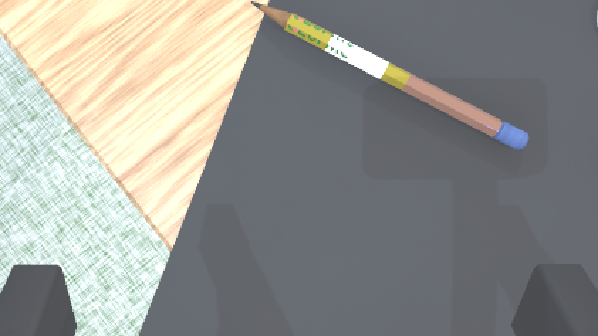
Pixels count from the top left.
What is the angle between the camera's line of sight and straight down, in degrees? approx. 4 deg
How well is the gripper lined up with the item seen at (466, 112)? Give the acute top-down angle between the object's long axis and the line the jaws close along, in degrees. approx. 28 deg
